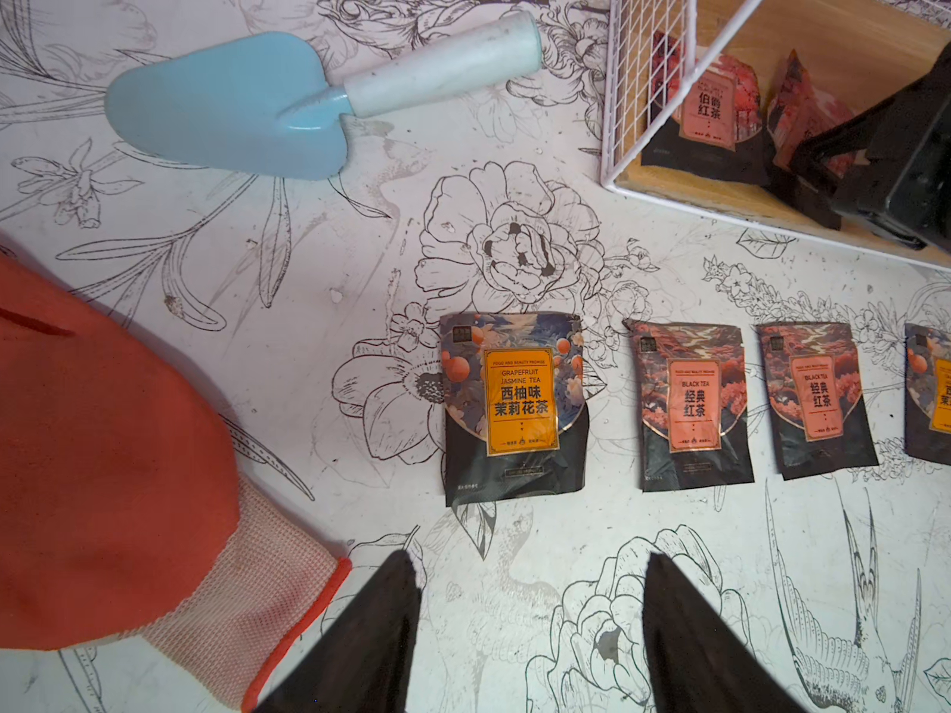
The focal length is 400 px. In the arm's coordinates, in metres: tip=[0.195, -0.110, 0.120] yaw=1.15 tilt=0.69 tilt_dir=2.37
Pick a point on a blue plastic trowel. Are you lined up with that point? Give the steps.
Blue plastic trowel: at (239, 105)
Where the gripper would land if it went straight down: (474, 497)
Error right in the image ≈ -0.116 m
Error up in the image ≈ 0.174 m
Image right, in the arm's axes = (cos(yaw), sin(yaw)) = (cos(1.15), sin(1.15)) = (0.408, 0.913)
Image up, in the arm's axes = (-sin(yaw), cos(yaw)) = (-0.913, 0.408)
Move = error right × image right + error up × image up = -0.116 × (0.408, 0.913) + 0.174 × (-0.913, 0.408) = (-0.206, -0.035) m
Goal = tip + move = (0.195, -0.110) + (-0.206, -0.035) = (-0.011, -0.145) m
Length of the move = √((-0.206)² + (-0.035)²) = 0.209 m
Lined up (within 0.02 m)? 0.209 ≥ 0.02, so no
